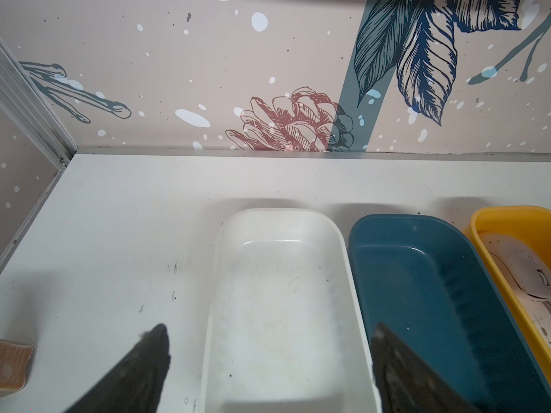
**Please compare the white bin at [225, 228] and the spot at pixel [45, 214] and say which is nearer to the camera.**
the white bin at [225, 228]

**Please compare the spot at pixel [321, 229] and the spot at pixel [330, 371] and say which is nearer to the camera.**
the spot at pixel [330, 371]

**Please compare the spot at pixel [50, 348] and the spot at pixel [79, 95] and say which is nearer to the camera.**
the spot at pixel [50, 348]

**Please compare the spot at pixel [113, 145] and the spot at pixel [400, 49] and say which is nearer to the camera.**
the spot at pixel [400, 49]

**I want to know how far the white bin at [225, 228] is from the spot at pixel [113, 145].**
about 36.0 cm

